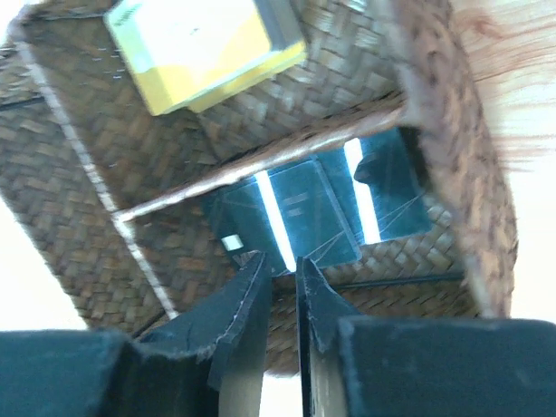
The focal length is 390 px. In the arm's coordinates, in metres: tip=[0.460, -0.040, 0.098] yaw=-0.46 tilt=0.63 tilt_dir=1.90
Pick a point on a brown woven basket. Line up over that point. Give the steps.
Brown woven basket: at (100, 168)
Spot straight below the gripper: (327, 218)
Error right in the picture ≈ -0.099 m
Error up in the picture ≈ 0.022 m
Picture right, in the arm's axes = (cos(yaw), sin(yaw)) = (cos(-0.46), sin(-0.46)) = (0.896, -0.444)
Picture up, in the arm's axes = (-sin(yaw), cos(yaw)) = (0.444, 0.896)
Move = error right × picture right + error up × picture up = -0.099 × (0.896, -0.444) + 0.022 × (0.444, 0.896) = (-0.079, 0.064) m
Goal = tip + move = (0.460, -0.040) + (-0.079, 0.064) = (0.381, 0.024) m
Length of the move = √((-0.079)² + 0.064²) = 0.102 m
Lined up already (within 0.02 m)? 0.102 ≥ 0.02, so no
